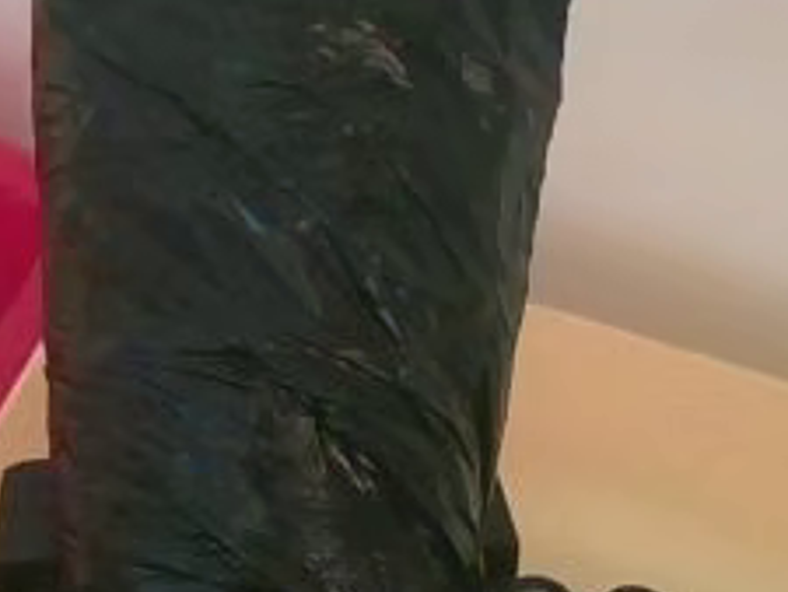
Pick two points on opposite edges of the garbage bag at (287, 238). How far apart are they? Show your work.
Physical size ≈ 4.7 cm
Endpoints: (47, 238), (530, 238)
Size in pixels = 530 − 47 = 483 px
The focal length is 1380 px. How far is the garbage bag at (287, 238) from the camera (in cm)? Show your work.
Depth = focal length × physical size ÷ size in pixels = 1380 × 4.7 ÷ 483 = 13.4 cm
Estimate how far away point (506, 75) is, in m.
0.128
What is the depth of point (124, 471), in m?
0.132
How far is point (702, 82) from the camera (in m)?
0.306
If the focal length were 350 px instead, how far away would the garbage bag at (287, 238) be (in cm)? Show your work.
Depth = focal length × physical size ÷ size in pixels = 350 × 4.7 ÷ 483 = 3.4 cm
